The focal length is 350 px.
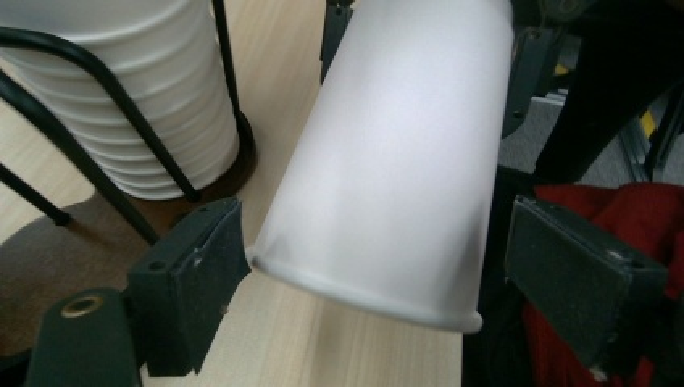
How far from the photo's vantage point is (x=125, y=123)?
0.160 metres

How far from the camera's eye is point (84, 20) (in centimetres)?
12.1

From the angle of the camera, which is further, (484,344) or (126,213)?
(484,344)

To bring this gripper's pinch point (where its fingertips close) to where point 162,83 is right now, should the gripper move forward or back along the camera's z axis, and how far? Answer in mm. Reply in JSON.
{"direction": "forward", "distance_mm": 39}

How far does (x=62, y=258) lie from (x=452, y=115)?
0.721 feet

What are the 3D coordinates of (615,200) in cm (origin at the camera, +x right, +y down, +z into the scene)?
(22.8, 0.6, 29.0)

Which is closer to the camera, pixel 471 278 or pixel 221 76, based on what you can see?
pixel 471 278

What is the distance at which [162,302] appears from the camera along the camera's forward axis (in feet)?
0.206

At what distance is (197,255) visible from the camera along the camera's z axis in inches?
2.77

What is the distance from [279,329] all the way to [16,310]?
0.135 metres

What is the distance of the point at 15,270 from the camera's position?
0.190 metres

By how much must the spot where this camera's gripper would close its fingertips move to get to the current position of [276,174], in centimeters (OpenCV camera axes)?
(-5.7, -2.1, 13.8)

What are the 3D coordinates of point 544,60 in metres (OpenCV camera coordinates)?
(0.070, -0.046, 0.120)

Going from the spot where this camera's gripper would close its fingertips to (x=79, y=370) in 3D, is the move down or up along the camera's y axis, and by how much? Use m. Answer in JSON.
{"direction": "down", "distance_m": 0.017}

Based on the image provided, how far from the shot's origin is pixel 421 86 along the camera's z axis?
0.312 ft

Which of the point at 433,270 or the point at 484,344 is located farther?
the point at 484,344

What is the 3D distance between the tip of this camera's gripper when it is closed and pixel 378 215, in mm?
28

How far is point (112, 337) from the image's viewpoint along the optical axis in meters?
0.053

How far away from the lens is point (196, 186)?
0.720 ft

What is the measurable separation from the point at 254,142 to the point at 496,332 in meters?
0.224

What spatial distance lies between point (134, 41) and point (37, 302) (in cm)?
15.0

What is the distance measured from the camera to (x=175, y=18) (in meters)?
0.140

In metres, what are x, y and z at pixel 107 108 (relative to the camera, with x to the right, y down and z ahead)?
(-0.103, -0.037, 0.152)

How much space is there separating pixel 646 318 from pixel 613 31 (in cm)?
35.4

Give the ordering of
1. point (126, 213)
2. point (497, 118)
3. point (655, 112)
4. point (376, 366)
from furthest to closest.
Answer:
point (655, 112) > point (376, 366) > point (126, 213) > point (497, 118)

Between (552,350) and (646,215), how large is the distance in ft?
0.438

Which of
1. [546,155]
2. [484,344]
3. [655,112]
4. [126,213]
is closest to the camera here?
[126,213]
